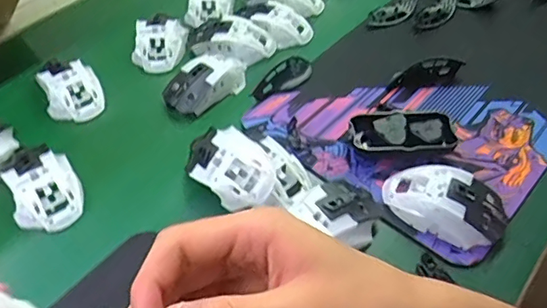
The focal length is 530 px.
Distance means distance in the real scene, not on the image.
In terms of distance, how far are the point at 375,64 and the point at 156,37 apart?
11.94 inches

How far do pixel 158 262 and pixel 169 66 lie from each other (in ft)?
1.611

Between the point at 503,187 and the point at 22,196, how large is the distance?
485mm

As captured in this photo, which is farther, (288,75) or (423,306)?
(288,75)

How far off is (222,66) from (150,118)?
0.108 m

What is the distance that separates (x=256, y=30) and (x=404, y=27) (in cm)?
20.9

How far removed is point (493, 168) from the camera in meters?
0.566

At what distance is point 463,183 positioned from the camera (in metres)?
0.505

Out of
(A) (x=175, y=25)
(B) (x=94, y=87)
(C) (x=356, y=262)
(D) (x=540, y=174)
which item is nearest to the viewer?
(C) (x=356, y=262)

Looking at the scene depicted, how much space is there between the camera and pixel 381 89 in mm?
636

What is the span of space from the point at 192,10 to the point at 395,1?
0.284 m

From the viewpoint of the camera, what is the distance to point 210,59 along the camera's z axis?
64.6 centimetres

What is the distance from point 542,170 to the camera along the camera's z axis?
563 millimetres

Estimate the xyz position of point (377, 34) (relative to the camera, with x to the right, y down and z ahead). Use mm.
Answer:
(146, -167, 738)

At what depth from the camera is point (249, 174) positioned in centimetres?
50.3

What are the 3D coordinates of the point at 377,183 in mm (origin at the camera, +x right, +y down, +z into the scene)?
(108, 31, 548)

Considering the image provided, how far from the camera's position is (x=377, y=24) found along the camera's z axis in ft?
2.409

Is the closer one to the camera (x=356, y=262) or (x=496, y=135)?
(x=356, y=262)

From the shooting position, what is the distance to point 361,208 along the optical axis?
50.6 cm

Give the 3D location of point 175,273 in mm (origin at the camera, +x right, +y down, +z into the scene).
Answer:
(-43, 53, 233)

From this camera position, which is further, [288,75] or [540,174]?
[288,75]

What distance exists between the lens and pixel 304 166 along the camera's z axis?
1.825ft

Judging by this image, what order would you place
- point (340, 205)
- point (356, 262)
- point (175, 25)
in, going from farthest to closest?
point (175, 25), point (340, 205), point (356, 262)
